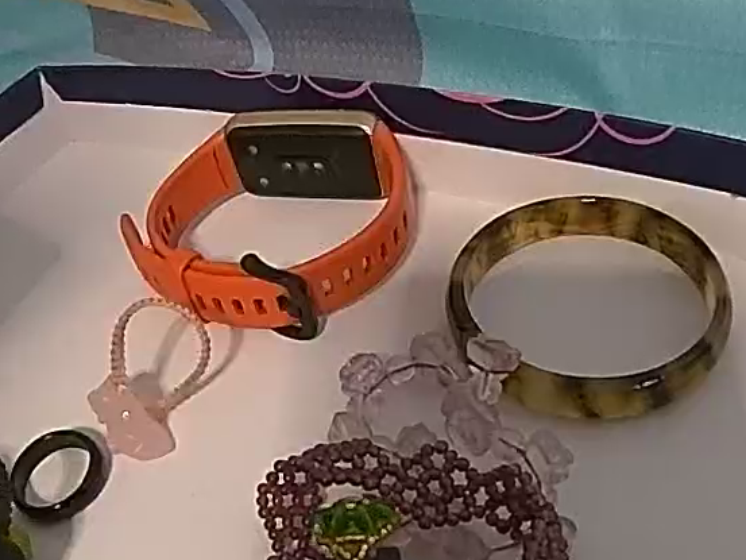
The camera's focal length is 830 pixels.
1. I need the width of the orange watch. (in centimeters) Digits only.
6.6
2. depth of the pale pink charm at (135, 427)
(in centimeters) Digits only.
17.2
